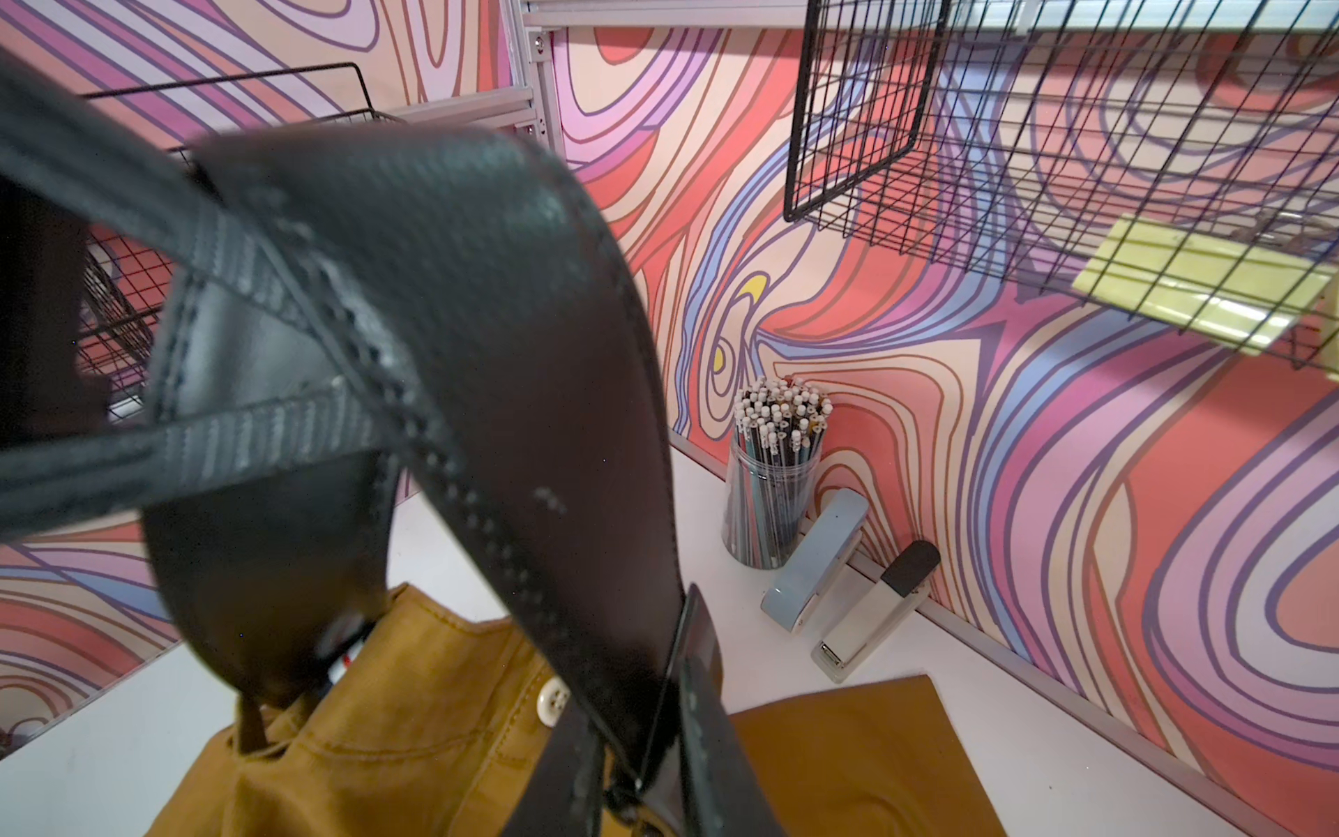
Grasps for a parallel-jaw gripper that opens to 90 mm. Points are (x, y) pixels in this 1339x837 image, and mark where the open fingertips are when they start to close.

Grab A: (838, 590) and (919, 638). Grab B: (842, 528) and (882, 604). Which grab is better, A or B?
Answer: A

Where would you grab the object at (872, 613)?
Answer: [[857, 591], [900, 632]]

